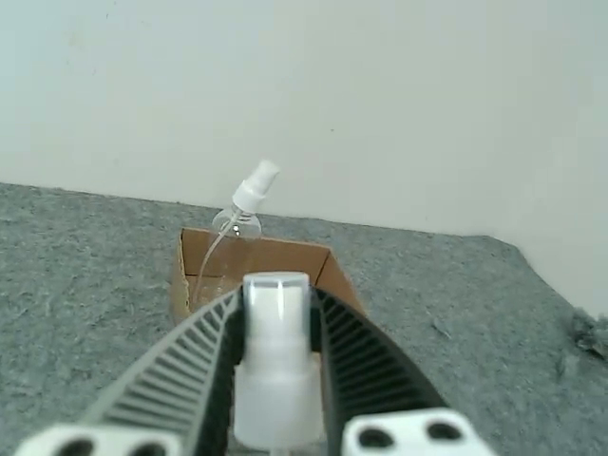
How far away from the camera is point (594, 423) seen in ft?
1.51

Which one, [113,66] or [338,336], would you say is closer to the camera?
[338,336]

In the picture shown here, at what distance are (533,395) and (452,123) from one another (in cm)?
36.5

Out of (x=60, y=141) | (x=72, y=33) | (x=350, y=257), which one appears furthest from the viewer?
(x=350, y=257)

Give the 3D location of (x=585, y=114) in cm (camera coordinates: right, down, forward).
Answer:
(46.7, -19.1, 70.7)

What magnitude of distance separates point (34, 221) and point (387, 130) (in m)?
0.42

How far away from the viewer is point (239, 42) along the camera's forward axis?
444mm

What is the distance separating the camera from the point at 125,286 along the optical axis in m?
0.38

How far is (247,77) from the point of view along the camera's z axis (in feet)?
1.53

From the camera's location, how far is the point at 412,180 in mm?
654

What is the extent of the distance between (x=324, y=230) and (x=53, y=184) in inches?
13.12

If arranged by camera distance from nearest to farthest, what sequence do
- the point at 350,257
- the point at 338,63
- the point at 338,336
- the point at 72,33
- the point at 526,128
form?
1. the point at 338,336
2. the point at 72,33
3. the point at 338,63
4. the point at 350,257
5. the point at 526,128

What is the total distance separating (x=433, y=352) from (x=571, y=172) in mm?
476

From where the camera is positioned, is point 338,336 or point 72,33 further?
point 72,33

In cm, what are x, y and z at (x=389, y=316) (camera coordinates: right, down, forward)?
(9.9, 9.8, 48.6)

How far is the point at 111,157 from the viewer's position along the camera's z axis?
466mm

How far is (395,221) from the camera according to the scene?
694 mm

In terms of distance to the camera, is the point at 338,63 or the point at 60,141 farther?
the point at 338,63

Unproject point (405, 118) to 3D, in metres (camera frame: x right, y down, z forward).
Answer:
(0.138, -0.151, 0.577)

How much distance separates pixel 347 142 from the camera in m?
0.57

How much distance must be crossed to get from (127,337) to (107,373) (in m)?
0.04

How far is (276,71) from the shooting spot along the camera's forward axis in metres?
0.48

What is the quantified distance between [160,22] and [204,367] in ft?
1.32
